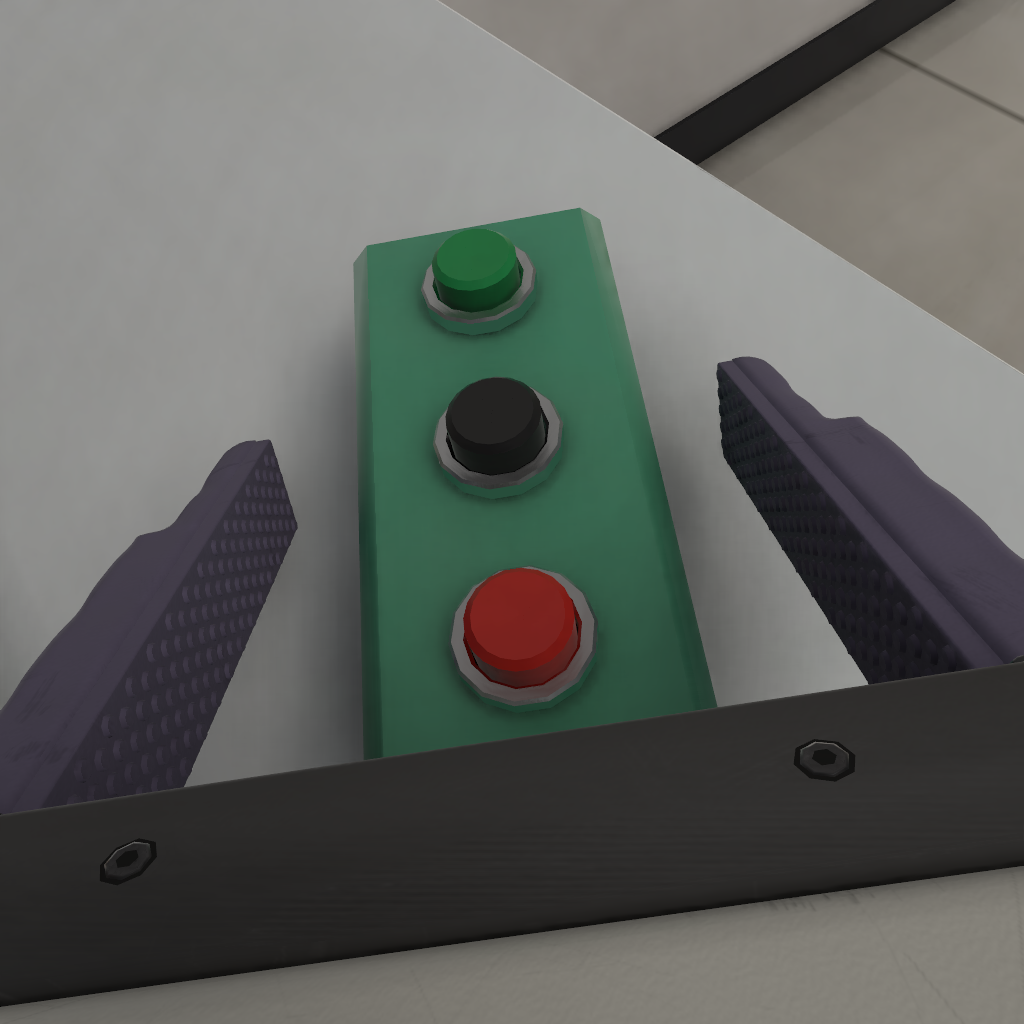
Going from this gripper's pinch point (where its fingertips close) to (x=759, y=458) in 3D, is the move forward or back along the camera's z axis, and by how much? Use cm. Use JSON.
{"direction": "back", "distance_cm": 3.4}

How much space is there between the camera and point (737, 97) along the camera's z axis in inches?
56.19

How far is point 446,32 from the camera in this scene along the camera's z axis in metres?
0.361

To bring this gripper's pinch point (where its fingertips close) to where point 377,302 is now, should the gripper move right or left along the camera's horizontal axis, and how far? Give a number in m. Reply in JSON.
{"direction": "left", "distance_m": 0.030}

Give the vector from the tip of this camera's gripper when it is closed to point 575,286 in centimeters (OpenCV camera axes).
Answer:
(1.8, -3.9, 0.2)

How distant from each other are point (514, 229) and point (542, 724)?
129 millimetres

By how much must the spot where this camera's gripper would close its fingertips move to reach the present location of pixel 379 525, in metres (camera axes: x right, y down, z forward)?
(-0.025, 0.018, -0.025)

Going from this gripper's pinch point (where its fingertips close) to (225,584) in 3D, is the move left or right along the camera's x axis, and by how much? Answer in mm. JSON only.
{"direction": "left", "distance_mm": 51}

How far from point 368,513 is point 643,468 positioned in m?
0.059

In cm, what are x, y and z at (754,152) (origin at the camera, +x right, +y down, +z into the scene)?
(41.2, -61.0, 148.1)

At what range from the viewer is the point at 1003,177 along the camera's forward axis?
1.378 metres

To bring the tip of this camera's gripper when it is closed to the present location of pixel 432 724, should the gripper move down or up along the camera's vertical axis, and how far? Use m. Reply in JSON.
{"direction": "down", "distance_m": 0.054}

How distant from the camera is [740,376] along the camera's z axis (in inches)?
7.40

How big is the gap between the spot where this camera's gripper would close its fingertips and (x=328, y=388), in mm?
85

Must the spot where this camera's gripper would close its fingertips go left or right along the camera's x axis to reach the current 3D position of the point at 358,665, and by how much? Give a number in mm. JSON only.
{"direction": "left", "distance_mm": 36}

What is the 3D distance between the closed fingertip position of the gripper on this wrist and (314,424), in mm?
80

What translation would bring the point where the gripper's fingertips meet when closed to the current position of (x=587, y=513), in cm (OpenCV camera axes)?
(1.8, 1.6, -3.0)

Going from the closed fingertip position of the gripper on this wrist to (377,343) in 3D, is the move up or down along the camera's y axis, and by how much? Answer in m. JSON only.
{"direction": "up", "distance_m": 0.025}

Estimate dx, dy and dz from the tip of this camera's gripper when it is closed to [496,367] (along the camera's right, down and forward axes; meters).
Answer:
(-0.001, -0.018, -0.008)

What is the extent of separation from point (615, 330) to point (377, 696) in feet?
0.328
